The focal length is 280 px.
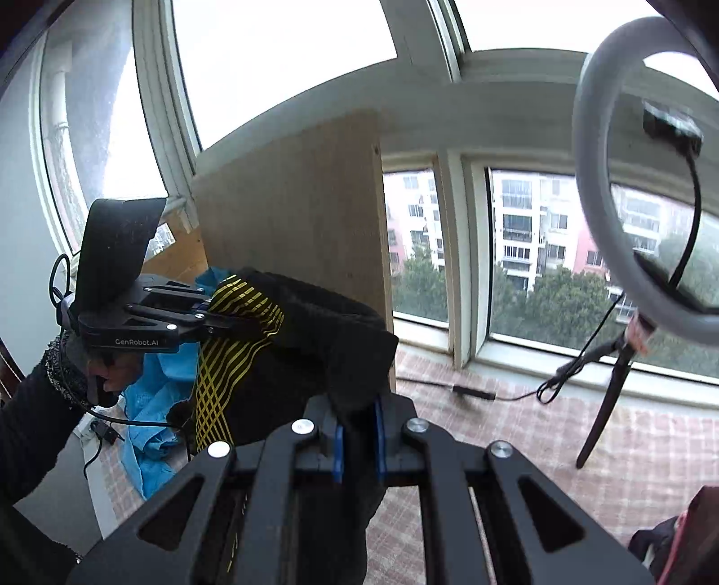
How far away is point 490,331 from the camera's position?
0.44 m

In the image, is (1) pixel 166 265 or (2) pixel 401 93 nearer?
(2) pixel 401 93

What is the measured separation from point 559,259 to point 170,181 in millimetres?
930

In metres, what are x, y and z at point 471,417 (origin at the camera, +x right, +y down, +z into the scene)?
(0.161, 0.173, 0.354)

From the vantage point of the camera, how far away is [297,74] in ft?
1.06

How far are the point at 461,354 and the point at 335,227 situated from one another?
27.9 centimetres

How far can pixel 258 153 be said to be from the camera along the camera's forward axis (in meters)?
0.39

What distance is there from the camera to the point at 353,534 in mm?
107

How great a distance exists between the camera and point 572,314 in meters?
0.33

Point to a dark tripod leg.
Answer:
[605,407]

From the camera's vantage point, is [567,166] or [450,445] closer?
[450,445]

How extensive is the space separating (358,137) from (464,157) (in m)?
0.12

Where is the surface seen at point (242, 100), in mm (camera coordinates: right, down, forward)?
(-236, -398, 410)

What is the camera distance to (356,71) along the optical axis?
25.6 cm

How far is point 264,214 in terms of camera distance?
1.416 feet

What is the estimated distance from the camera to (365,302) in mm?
367

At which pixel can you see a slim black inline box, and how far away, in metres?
[472,391], 0.365 metres

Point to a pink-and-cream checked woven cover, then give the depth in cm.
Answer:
(530, 433), 30.0 cm

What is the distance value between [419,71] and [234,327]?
30.9cm

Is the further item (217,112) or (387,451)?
(217,112)

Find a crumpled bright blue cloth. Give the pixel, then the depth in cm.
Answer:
(147, 433), 36.1 cm
